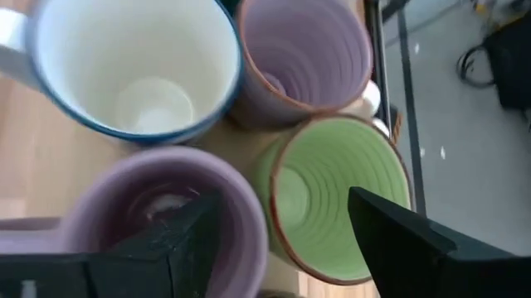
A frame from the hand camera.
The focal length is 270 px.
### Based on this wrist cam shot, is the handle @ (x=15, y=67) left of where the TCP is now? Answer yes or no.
yes

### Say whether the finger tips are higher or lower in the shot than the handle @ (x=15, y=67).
Lower.

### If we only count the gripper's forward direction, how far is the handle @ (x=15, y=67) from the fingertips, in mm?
About 31mm.

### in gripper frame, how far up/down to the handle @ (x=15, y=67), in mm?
49mm up.

